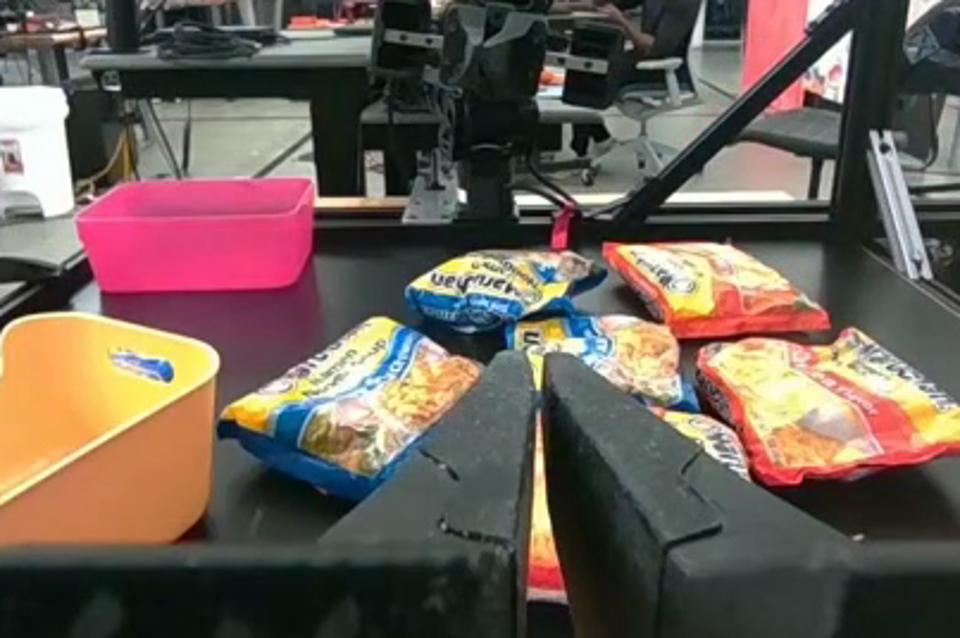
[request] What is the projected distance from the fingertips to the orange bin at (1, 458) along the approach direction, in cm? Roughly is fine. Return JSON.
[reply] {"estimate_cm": 23}
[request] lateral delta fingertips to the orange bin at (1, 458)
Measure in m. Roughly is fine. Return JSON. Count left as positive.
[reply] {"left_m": 0.25}
